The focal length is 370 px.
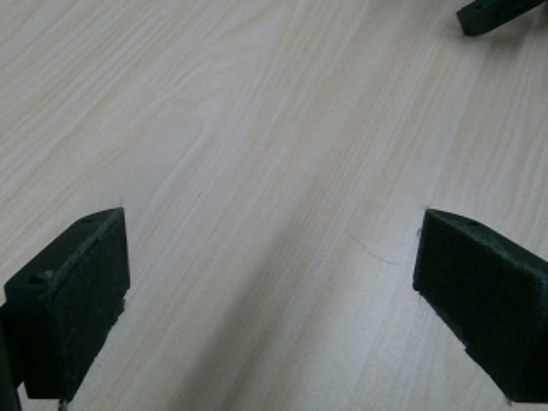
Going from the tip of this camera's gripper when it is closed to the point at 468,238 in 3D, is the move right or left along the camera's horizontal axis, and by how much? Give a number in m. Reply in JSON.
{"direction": "right", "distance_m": 0.042}

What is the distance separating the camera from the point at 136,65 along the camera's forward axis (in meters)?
0.213

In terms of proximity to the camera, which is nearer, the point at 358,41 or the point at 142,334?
the point at 142,334

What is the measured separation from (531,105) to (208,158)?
7.78 inches

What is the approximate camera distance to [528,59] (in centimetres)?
25.4

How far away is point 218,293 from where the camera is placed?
0.168 metres

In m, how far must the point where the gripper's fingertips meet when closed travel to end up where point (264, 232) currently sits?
0.069

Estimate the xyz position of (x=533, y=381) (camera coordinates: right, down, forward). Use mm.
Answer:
(47, 32, 72)

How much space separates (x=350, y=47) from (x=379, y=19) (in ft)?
0.113

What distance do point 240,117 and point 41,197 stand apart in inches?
4.38

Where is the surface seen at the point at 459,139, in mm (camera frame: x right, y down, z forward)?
(105, -37, 221)

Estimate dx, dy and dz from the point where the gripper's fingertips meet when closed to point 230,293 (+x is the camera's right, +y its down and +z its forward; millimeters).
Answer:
(-19, 33, 54)

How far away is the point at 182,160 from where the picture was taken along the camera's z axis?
0.192 meters

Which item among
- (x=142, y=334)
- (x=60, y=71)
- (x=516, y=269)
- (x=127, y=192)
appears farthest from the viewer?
(x=60, y=71)

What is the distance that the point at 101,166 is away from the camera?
0.184 meters

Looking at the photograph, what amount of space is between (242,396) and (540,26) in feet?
0.986

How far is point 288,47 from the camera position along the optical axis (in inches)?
9.20

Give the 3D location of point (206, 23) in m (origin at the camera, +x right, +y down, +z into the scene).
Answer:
(-0.043, -0.116, 0.233)

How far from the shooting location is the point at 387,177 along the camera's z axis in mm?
205

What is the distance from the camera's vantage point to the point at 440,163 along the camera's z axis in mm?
212

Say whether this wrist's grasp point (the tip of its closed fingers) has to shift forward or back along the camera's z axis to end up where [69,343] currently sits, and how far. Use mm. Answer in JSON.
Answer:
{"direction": "back", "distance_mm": 48}

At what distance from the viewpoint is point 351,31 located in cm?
24.6

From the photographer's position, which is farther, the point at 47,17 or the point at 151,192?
the point at 47,17

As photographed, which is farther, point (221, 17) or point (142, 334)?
point (221, 17)

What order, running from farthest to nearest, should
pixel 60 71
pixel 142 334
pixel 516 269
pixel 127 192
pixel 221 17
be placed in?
pixel 221 17 → pixel 60 71 → pixel 127 192 → pixel 142 334 → pixel 516 269

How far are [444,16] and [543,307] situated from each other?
252 millimetres

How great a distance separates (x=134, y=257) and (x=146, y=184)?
3.8 cm
